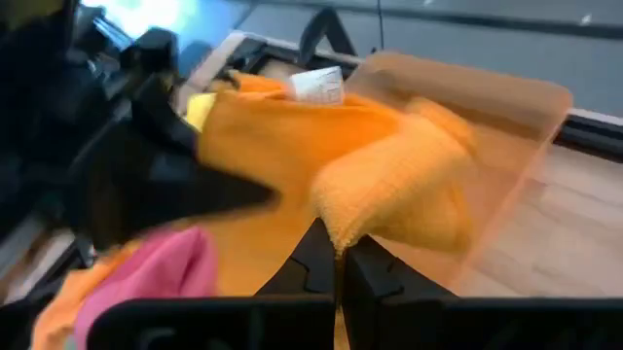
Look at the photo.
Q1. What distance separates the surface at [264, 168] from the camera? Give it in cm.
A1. 16.0 centimetres.

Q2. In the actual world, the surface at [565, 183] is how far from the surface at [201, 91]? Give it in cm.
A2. 52.3 centimetres.

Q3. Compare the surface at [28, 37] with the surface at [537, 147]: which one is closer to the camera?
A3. The surface at [28, 37].

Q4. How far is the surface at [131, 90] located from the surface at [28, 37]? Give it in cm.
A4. 5.2 centimetres.

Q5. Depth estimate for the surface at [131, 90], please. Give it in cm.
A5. 16.7 centimetres.

